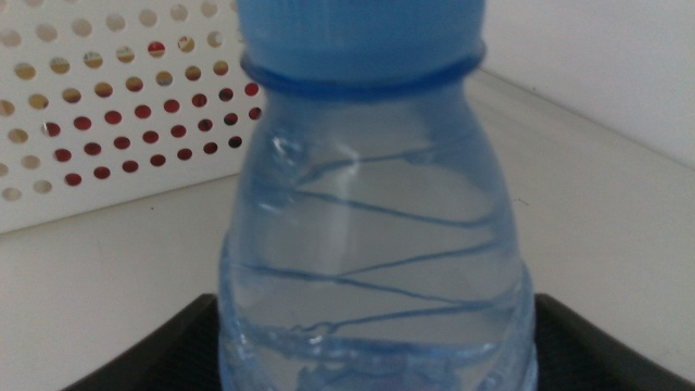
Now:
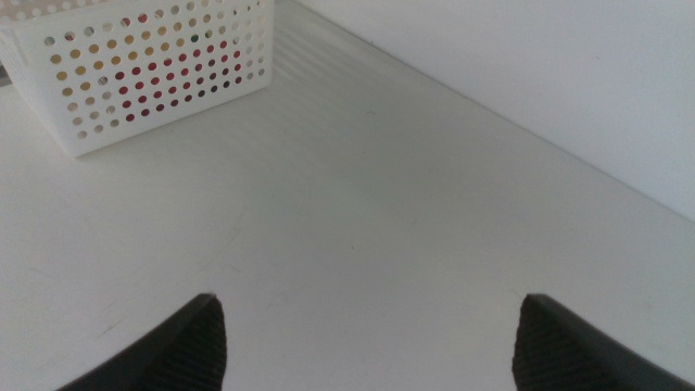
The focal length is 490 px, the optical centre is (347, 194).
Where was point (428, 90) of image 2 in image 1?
[646, 174]
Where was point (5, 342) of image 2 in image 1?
out of view
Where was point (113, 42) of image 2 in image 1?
[13, 40]
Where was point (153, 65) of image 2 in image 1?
[106, 92]
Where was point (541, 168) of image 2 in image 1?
out of view
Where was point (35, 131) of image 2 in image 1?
out of view
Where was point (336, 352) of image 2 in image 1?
out of view
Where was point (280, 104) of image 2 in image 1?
[347, 181]
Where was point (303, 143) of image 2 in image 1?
[363, 257]
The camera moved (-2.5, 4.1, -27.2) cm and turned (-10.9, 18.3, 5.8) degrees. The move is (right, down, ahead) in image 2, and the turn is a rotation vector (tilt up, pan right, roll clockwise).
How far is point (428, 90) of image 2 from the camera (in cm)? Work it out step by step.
In image 1: (646, 174)
Lens distortion: small
Without the rotation = (646, 174) rotated by (10.9, -18.3, -5.8) degrees = (459, 67)
Shift in x = 459 - 428 = 31 px
Pixels from centre = 459 - 347 = 112 px
Depth = (focal length * move right - pixels from centre * move ahead) / shift = (490 * (-2.5) - 112 * (-27.2)) / 31 = (-1225 - (-3046.4)) / 31 = 1821.4 / 31 = 58.8 cm
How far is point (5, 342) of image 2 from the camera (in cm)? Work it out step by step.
In image 1: out of view, so can't triangulate
Depth by eye: about 34.5 cm
